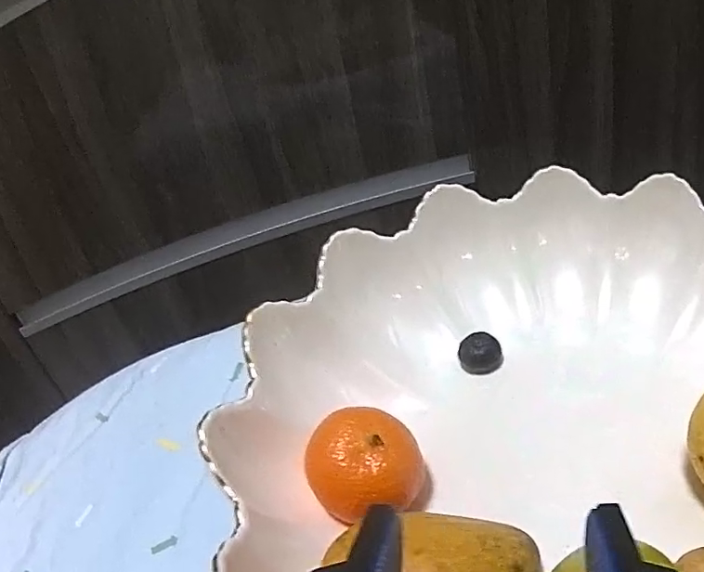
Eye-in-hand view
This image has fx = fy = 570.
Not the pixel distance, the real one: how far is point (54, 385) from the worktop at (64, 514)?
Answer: 0.473 m
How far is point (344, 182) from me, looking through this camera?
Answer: 0.617 m
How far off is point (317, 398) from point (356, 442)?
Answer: 0.048 m
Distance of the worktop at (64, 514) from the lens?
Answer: 0.271 m
